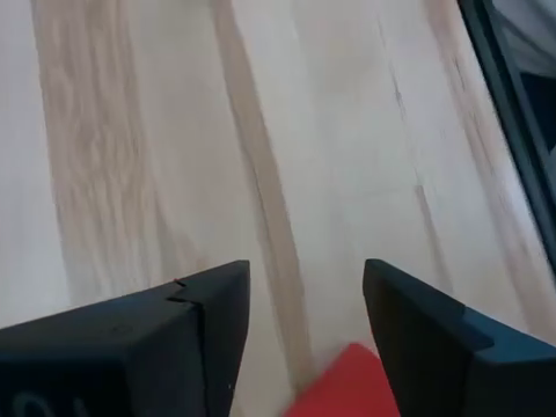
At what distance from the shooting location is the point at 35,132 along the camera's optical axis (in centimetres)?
18.3

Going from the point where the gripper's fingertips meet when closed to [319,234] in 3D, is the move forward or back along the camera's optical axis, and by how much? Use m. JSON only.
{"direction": "forward", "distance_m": 0.078}

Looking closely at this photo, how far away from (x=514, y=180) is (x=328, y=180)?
104mm

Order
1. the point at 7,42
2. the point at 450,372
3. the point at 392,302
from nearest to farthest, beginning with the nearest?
the point at 450,372
the point at 392,302
the point at 7,42

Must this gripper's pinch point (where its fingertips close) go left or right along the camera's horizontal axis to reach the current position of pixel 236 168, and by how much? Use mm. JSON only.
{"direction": "left", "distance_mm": 30}

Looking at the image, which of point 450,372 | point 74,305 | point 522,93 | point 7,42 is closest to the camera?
point 450,372

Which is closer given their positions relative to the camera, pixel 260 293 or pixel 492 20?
pixel 260 293

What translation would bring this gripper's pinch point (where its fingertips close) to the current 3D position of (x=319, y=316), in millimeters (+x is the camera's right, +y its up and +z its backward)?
(11, -32, -70)

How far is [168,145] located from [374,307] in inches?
5.33

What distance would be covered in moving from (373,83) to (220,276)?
16.0 centimetres

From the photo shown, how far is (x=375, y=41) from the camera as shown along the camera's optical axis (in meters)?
0.214

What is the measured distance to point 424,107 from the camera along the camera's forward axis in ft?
0.684

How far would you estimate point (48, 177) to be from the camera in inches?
7.05

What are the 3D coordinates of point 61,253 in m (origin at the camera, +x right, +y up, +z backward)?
(-0.101, -0.021, -0.173)

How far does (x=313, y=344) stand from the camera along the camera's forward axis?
0.176 m

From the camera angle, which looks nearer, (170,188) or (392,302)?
(392,302)

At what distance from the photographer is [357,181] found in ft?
0.642

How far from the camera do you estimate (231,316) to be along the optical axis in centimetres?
7.7

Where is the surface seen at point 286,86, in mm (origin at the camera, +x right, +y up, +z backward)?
(5, 66, -202)

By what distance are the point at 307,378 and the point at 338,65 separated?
163 millimetres

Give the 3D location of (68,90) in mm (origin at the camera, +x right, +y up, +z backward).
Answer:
(-106, 60, -189)

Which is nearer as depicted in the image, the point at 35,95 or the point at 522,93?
the point at 35,95

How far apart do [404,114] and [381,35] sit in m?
0.049

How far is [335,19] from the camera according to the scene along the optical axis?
0.214 metres

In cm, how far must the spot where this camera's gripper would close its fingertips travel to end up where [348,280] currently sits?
8.1

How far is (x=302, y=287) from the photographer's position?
0.595 feet

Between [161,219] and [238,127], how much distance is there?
0.061m
